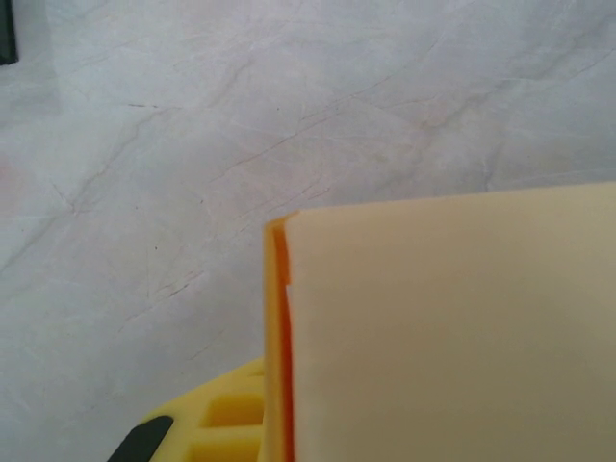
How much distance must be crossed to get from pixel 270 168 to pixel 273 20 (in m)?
0.11

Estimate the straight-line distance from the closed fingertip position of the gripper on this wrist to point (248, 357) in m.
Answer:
0.05

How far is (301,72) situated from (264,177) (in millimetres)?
71

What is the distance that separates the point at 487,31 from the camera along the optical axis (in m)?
0.21

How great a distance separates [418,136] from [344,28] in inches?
3.58

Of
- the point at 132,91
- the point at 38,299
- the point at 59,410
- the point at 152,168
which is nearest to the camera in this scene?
the point at 59,410

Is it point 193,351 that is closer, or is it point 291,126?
point 193,351

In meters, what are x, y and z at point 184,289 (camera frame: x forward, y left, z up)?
(0.153, 0.048, -0.023)

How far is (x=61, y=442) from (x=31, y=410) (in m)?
0.02

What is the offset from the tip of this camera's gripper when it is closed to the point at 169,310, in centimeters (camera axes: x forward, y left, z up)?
(5.7, 5.4, 0.4)

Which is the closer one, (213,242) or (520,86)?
(213,242)

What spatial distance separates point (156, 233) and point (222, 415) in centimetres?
11.5

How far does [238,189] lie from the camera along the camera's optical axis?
0.572 feet

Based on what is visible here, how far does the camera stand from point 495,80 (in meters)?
0.19

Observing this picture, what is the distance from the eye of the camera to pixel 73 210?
0.582 feet

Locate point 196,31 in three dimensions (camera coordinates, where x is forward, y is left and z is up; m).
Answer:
(0.233, 0.066, 0.125)

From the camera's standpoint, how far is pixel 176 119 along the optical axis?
19.9cm

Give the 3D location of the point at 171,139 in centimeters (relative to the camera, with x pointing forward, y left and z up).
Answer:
(19.3, 6.7, 4.8)

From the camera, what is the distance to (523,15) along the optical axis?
0.21 m

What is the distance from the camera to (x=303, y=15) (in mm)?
230

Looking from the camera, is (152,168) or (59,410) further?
(152,168)

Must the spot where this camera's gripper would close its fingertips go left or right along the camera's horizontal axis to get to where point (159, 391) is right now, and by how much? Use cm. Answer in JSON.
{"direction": "left", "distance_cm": 5.3}

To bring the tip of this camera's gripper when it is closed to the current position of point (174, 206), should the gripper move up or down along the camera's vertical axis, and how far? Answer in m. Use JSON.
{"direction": "up", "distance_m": 0.047}

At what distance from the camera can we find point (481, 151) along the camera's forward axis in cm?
17.1

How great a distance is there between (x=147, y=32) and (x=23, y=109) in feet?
0.28

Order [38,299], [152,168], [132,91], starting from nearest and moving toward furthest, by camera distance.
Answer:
[38,299], [152,168], [132,91]

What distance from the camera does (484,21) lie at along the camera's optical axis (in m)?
0.21
